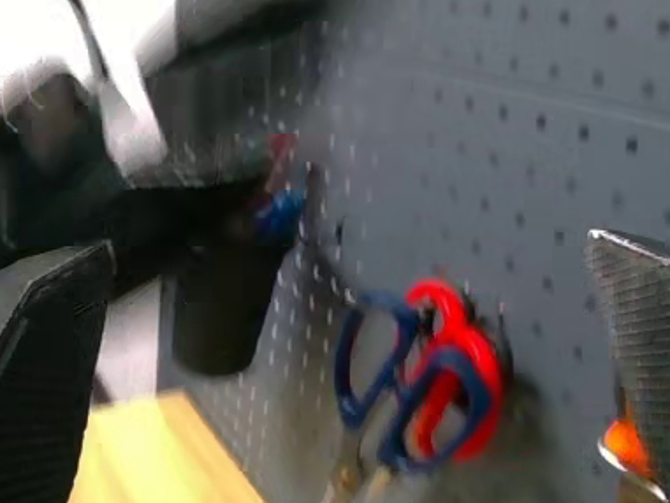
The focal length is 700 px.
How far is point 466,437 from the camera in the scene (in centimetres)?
32.9

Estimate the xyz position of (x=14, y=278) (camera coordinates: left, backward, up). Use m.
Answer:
(0.038, -0.080, -0.003)

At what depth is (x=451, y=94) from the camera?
0.37 m

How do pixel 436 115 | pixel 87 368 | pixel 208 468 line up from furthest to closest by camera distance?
pixel 208 468, pixel 436 115, pixel 87 368

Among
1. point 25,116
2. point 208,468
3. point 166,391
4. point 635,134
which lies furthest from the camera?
point 166,391

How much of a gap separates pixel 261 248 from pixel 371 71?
130 mm

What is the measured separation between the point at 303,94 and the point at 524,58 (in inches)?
7.94

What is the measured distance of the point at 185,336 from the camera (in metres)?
0.48

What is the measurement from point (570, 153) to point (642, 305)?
235mm

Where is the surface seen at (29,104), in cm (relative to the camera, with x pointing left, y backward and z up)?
(7.8, -16.8, 3.7)

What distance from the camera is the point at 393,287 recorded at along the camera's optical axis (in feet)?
1.43

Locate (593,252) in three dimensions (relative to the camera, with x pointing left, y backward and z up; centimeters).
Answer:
(-4.0, -11.0, 0.0)

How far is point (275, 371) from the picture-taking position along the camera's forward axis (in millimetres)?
593

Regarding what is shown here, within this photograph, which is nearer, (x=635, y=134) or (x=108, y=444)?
(x=635, y=134)

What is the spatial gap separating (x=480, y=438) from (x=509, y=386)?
0.133 ft

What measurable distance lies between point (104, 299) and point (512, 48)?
28.5 centimetres

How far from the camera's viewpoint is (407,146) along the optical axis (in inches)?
16.06

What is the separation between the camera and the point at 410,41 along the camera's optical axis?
39.3cm

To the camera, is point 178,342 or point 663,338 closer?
point 663,338

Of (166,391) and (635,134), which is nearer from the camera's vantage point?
(635,134)

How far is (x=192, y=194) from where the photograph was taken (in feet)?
0.59

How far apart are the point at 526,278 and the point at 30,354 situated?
303 mm

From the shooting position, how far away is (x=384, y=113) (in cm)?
42.1
